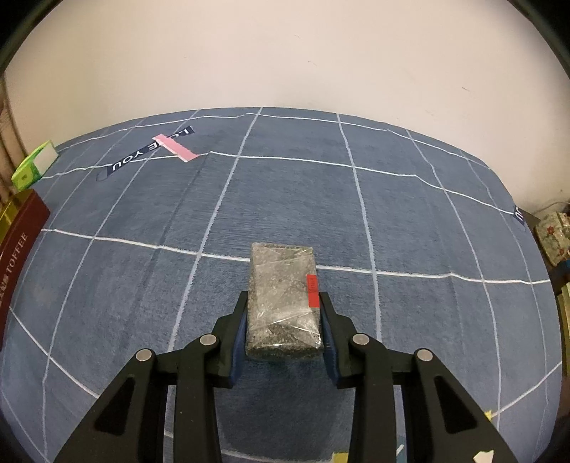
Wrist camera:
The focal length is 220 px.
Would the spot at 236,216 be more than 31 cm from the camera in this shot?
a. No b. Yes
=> a
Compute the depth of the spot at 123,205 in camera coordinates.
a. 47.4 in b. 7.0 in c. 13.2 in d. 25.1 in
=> b
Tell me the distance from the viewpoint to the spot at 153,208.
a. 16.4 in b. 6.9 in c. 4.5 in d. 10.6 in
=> b
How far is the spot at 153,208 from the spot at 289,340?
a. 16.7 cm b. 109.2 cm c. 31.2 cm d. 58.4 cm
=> a
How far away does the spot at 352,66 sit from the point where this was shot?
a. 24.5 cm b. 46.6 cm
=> a
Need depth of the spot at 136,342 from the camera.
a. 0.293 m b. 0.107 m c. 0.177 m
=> b
